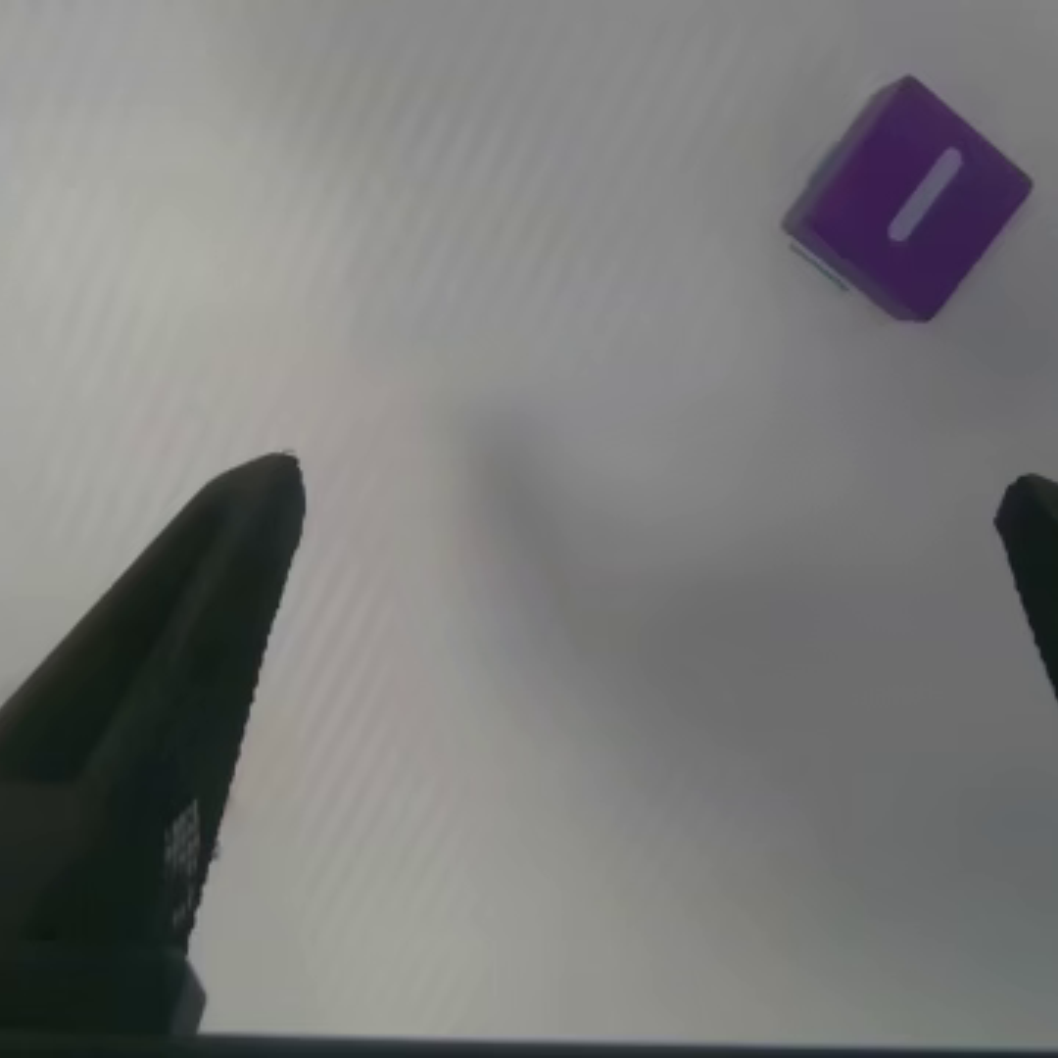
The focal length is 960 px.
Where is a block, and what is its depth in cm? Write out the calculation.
Location: (912, 201)
Endpoints: (835, 147), (979, 258)
Apparent span = √((979 - 835)² + (258 - 147)²) = 182 px
True span ≈ 3.1 cm
Depth = focal length × true span / apparent span = 960 × 3.1 / 182 = 16.4 cm
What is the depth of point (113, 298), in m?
0.17
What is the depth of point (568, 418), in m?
0.18
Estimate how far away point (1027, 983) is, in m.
0.21
